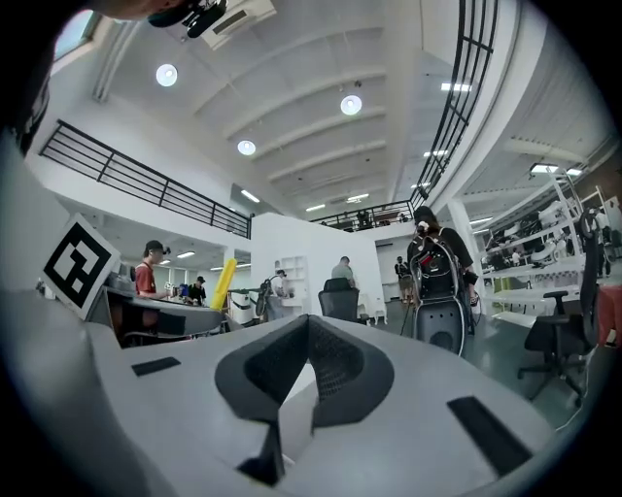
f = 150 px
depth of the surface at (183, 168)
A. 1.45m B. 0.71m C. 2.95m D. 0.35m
C
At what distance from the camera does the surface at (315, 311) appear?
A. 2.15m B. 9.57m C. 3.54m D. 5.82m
C
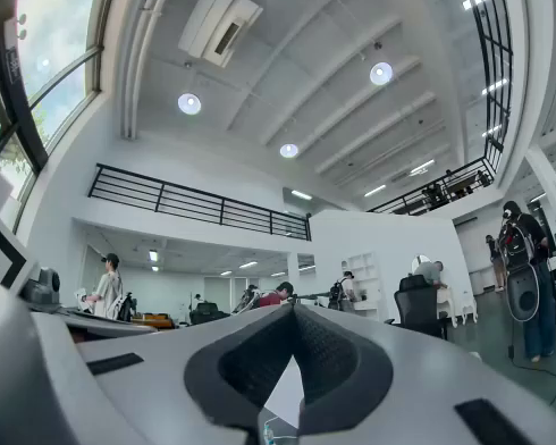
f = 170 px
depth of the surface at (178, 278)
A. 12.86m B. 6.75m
B
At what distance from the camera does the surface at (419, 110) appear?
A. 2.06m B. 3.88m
B
